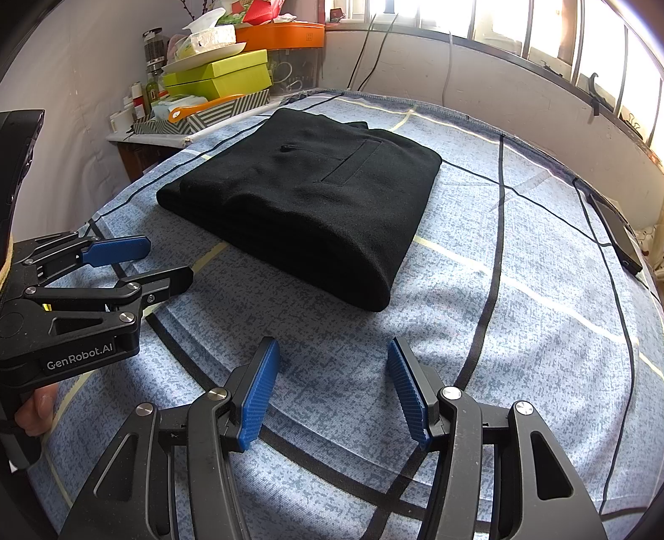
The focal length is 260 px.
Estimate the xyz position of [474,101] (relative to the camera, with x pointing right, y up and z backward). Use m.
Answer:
(0.345, 0.412, -0.464)

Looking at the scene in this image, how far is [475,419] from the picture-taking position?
59 millimetres

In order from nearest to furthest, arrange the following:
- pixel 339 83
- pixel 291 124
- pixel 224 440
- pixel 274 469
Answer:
pixel 224 440 < pixel 274 469 < pixel 291 124 < pixel 339 83

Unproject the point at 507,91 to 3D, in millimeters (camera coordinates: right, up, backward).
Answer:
(411, 425, -392)

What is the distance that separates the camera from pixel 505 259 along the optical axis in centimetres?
16.5

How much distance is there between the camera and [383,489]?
76mm

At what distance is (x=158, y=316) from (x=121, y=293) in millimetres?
43

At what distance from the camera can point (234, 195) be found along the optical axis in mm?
151

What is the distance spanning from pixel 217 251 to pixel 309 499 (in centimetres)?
15.3

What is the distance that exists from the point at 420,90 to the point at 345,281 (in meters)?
0.647

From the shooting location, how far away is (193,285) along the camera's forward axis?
145mm

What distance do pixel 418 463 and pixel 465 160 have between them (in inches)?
12.55

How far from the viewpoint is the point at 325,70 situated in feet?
1.962

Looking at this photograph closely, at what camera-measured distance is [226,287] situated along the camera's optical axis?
0.142 meters

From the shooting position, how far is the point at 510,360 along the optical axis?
4.35 inches

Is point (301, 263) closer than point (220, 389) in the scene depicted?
No

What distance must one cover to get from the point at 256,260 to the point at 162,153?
943mm

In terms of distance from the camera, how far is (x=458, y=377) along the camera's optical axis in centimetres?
10.8

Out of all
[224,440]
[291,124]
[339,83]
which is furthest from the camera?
[339,83]

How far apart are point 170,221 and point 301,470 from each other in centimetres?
20.1

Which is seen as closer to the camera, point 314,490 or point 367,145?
point 314,490

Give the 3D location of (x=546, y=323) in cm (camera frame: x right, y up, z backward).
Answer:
(14.2, -3.4, -12.6)
